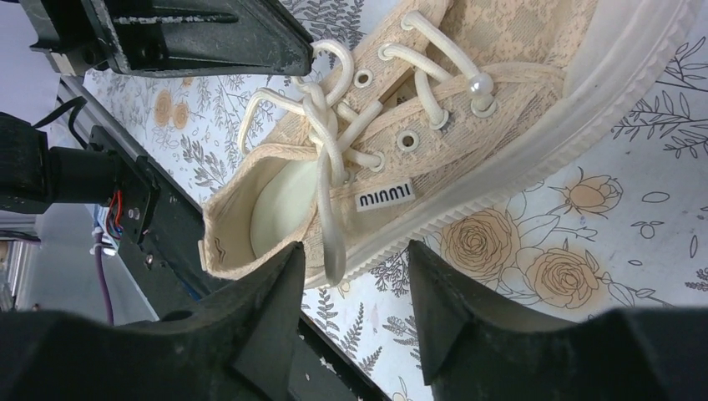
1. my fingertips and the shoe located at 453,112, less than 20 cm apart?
yep
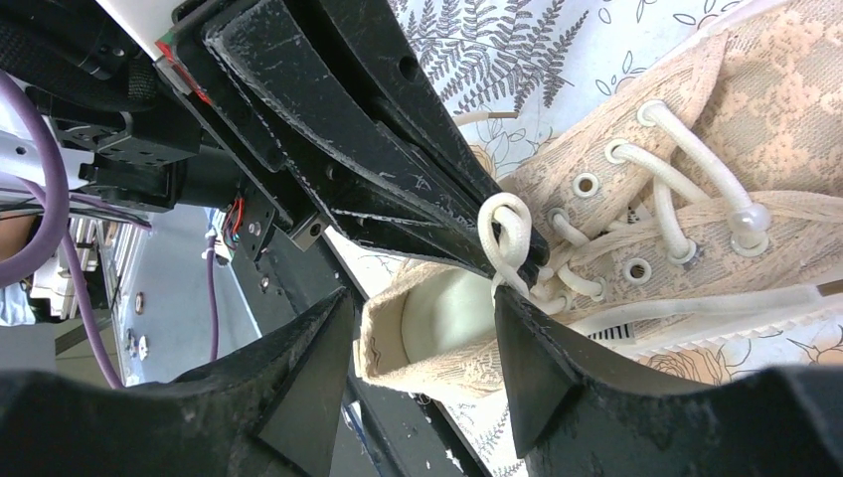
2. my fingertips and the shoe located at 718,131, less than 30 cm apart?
yep
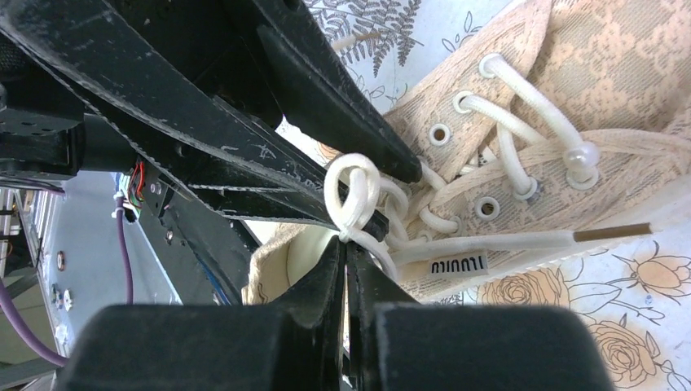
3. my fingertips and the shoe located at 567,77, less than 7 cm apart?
nope
